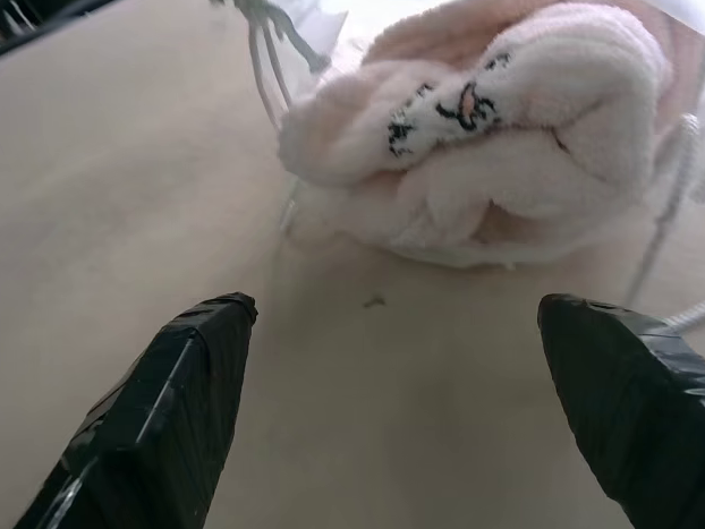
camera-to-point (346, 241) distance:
186 millimetres.
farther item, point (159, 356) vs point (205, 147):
Point (205, 147).
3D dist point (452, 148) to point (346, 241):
69 millimetres.
